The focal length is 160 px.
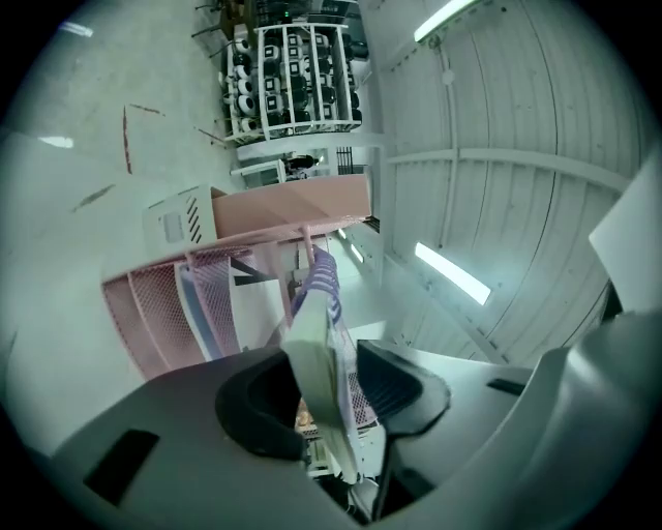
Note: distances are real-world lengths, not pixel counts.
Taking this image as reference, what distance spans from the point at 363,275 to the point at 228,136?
15.035 ft

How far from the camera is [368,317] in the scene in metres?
3.533

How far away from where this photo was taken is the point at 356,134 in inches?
91.69

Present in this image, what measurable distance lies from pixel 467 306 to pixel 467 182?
1617 mm

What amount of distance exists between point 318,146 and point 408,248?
2571 millimetres

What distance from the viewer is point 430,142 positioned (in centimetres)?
169.6

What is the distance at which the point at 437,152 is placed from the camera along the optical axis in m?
1.510

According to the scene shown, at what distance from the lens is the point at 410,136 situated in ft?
6.668

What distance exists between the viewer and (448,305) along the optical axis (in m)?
1.986

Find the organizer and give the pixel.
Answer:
(155, 300)

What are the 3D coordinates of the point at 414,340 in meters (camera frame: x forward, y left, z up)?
(3.119, -1.887, -1.757)

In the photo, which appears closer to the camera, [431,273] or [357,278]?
[431,273]

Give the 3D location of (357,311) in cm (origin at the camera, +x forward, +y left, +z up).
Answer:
(371.9, -63.2, -117.6)

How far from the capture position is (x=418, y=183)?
2244 mm

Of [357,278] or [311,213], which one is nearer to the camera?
[311,213]

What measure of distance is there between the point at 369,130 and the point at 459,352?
428.0 centimetres

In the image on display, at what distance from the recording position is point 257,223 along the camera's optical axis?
0.568 feet

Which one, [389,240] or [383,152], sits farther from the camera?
[389,240]
